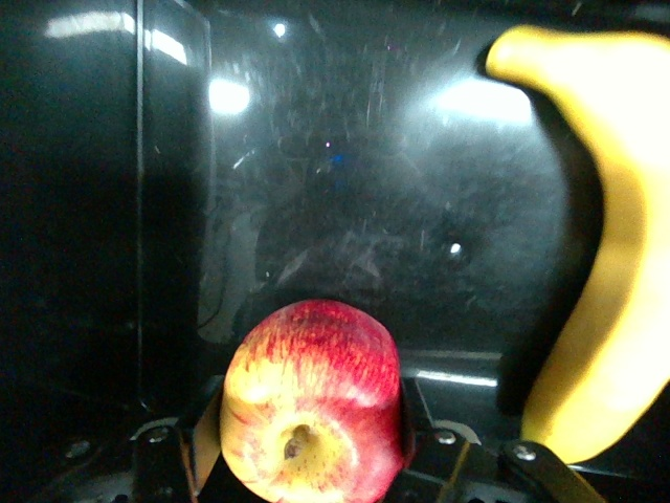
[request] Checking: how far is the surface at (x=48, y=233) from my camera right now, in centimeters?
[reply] 14.1
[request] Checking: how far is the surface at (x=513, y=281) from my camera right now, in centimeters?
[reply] 19.3
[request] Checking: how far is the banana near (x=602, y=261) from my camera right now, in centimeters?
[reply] 17.4
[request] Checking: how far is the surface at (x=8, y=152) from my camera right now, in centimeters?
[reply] 12.2
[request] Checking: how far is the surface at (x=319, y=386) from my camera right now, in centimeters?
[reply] 13.0
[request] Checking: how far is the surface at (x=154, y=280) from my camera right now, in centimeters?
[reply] 20.2
